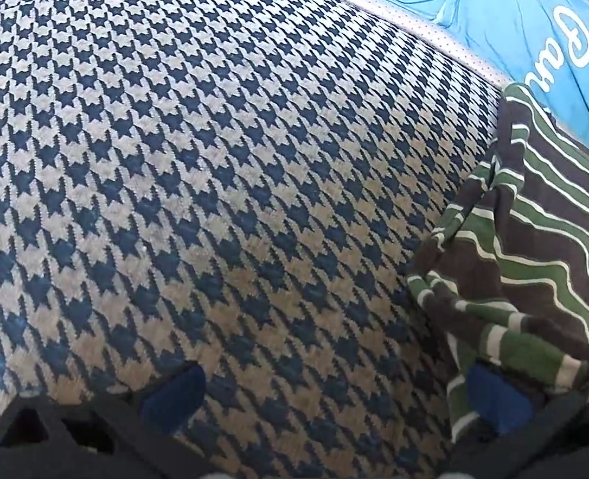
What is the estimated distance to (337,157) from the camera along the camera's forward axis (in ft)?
0.904

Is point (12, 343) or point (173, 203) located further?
point (173, 203)

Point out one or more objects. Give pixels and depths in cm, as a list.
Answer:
- striped garment (539, 244): 27.9 cm
- bunched blue sheet (561, 37): 39.5 cm

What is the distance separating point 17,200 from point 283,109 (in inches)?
7.44

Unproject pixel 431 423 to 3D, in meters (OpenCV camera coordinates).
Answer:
(0.071, 0.096, 0.188)

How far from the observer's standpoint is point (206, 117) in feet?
0.840

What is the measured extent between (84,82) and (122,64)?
3.3cm

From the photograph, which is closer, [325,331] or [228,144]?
[325,331]

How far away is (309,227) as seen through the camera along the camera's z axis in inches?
9.31

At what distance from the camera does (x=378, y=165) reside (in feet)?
0.941

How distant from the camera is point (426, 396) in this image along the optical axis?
0.196 m

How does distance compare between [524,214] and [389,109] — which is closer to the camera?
[524,214]

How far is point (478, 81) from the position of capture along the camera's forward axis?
1.389 ft

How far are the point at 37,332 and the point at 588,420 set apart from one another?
0.204 metres

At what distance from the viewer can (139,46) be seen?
271mm

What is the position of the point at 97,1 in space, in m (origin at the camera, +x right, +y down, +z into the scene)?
(-0.181, -0.214, 0.286)

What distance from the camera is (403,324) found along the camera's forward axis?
8.62 inches

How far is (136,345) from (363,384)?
0.365 ft
